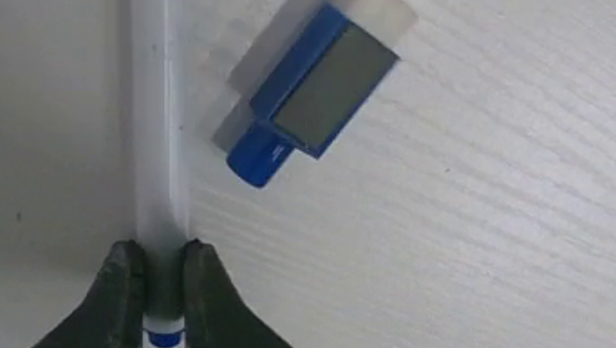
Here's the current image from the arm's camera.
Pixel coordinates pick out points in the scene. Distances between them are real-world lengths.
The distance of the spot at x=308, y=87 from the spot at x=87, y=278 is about 6 cm.
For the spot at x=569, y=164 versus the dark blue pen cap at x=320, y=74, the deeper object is the spot at x=569, y=164.
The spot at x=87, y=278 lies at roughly 15 cm from the camera.
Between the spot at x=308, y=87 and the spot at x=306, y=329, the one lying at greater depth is the spot at x=306, y=329.
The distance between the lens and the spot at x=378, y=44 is 14 cm.
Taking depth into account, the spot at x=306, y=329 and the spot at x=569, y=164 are 6 cm apart.
